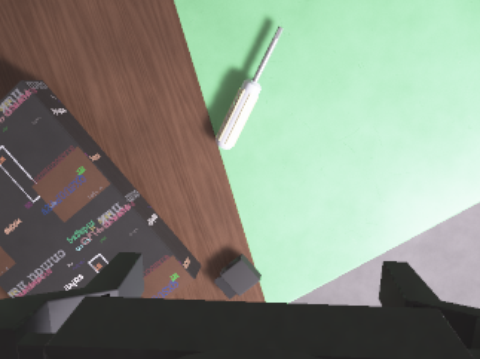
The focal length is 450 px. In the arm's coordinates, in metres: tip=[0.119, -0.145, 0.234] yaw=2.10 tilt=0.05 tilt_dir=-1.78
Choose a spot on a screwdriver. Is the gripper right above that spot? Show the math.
Screwdriver: at (244, 101)
Spot straight below the gripper: (276, 159)
Error right in the image ≈ -0.029 m
Error up in the image ≈ 0.053 m
Image right, in the arm's axes = (cos(yaw), sin(yaw)) = (cos(2.10), sin(2.10)) = (-0.505, 0.863)
Image up, in the arm's axes = (-sin(yaw), cos(yaw)) = (-0.863, -0.505)
Move = error right × image right + error up × image up = -0.029 × (-0.505, 0.863) + 0.053 × (-0.863, -0.505) = (-0.031, -0.052) m
Target = tip + move = (0.119, -0.145) + (-0.031, -0.052) = (0.088, -0.197) m
Length of the move = √((-0.031)² + (-0.052)²) = 0.061 m
Lined up (within 0.02 m)? 0.061 ≥ 0.02, so no
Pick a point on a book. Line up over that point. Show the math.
Book: at (47, 202)
Spot straight below the gripper: (276, 159)
Error right in the image ≈ -0.207 m
Error up in the image ≈ -0.040 m
Image right, in the arm's axes = (cos(yaw), sin(yaw)) = (cos(2.10), sin(2.10)) = (-0.505, 0.863)
Image up, in the arm's axes = (-sin(yaw), cos(yaw)) = (-0.863, -0.505)
Move = error right × image right + error up × image up = -0.207 × (-0.505, 0.863) + (-0.040) × (-0.863, -0.505) = (0.139, -0.158) m
Target = tip + move = (0.119, -0.145) + (0.139, -0.158) = (0.258, -0.303) m
Length of the move = √(0.139² + (-0.158)²) = 0.210 m
Lined up to begin with (within 0.02 m)? 0.210 ≥ 0.02, so no
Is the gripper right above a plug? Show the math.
Plug: at (238, 276)
Spot straight below the gripper: (276, 159)
Error right in the image ≈ -0.032 m
Error up in the image ≈ -0.112 m
Image right, in the arm's axes = (cos(yaw), sin(yaw)) = (cos(2.10), sin(2.10)) = (-0.505, 0.863)
Image up, in the arm's axes = (-sin(yaw), cos(yaw)) = (-0.863, -0.505)
Move = error right × image right + error up × image up = -0.032 × (-0.505, 0.863) + (-0.112) × (-0.863, -0.505) = (0.113, 0.029) m
Target = tip + move = (0.119, -0.145) + (0.113, 0.029) = (0.232, -0.116) m
Length of the move = √(0.113² + 0.029²) = 0.117 m
Lined up (within 0.02 m)? 0.117 ≥ 0.02, so no
